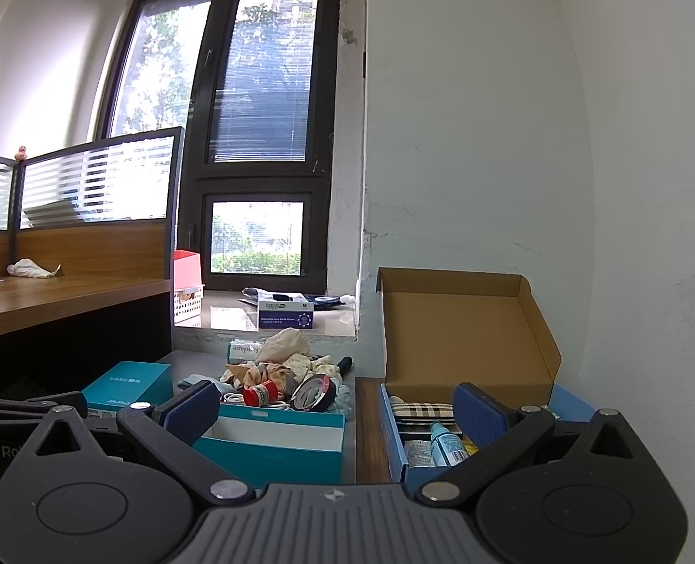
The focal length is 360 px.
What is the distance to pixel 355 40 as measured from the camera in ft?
4.981

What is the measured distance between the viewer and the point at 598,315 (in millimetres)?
711

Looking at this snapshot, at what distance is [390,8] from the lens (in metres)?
0.704

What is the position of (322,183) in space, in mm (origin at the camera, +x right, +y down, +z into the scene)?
(-113, -456, 1627)

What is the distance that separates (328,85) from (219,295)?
1.120 metres

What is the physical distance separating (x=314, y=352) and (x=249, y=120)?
1.354m

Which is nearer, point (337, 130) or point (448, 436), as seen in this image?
point (448, 436)

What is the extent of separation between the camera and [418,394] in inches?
22.09

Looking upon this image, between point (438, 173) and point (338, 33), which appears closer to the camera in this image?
point (438, 173)

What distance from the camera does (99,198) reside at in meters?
0.712

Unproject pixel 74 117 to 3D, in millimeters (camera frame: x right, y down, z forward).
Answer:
(-1614, -1015, 1531)

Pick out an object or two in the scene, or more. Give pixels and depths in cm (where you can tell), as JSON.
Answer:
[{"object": "blue carton", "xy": [467, 362], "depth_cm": 60.2}, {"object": "plaid case", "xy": [421, 410], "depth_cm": 48.0}, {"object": "blue bottle", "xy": [445, 442], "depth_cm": 38.7}, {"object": "tray", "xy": [279, 440]}]

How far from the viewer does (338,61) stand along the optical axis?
1.563 meters

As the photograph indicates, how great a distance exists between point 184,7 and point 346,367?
2.332 m

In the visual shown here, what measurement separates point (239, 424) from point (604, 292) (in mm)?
812

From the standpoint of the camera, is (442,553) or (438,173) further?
(438,173)

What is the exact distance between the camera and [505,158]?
731mm

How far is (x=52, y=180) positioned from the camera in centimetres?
71.1
